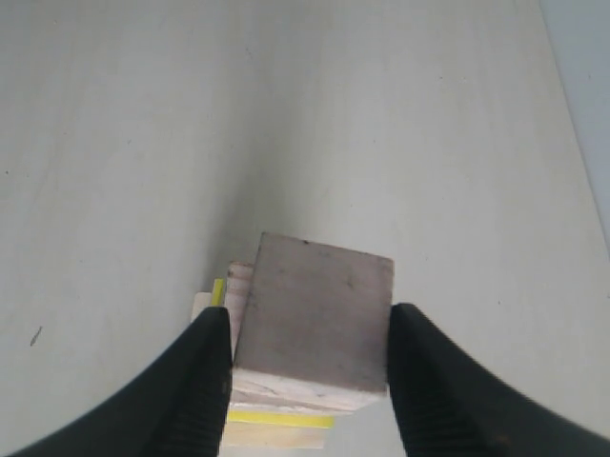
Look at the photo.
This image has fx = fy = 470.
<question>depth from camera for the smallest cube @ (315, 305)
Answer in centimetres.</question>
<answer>Somewhere near 12cm.</answer>
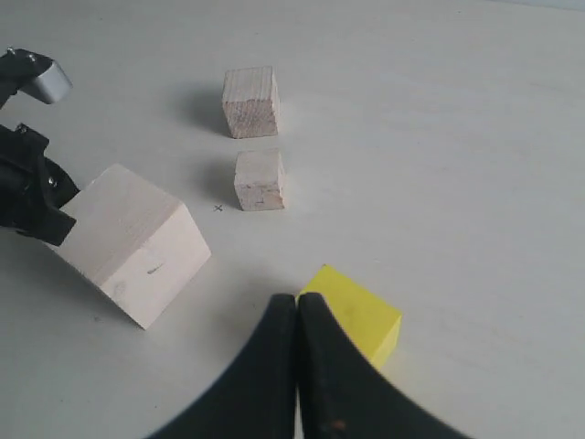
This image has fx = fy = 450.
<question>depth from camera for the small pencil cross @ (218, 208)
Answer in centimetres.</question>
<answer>Somewhere near 42cm.</answer>
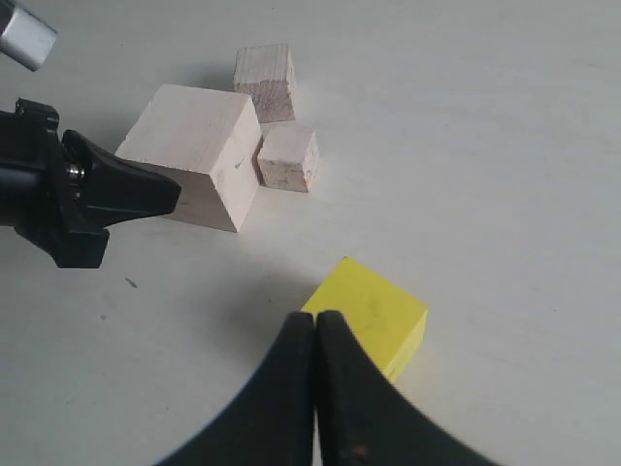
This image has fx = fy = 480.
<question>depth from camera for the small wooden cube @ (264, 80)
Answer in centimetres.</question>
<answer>Somewhere near 42cm.</answer>
